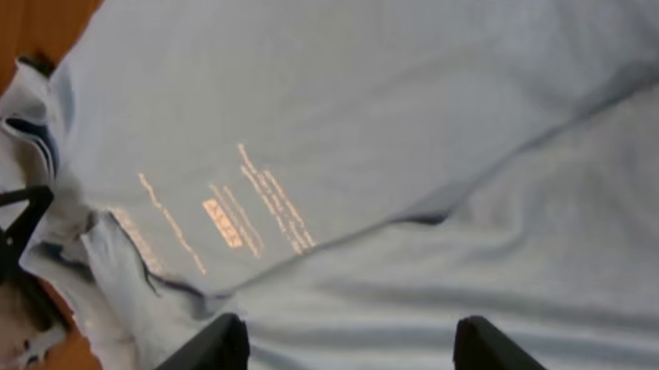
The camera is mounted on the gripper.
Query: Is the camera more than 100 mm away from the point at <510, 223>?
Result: yes
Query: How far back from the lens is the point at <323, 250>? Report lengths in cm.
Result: 31.4 cm
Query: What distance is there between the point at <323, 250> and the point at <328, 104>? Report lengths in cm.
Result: 10.2 cm
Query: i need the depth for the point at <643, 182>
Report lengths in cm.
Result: 19.1 cm
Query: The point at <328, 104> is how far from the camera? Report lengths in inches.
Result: 10.3 in
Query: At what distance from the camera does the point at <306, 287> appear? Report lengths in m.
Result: 0.341 m
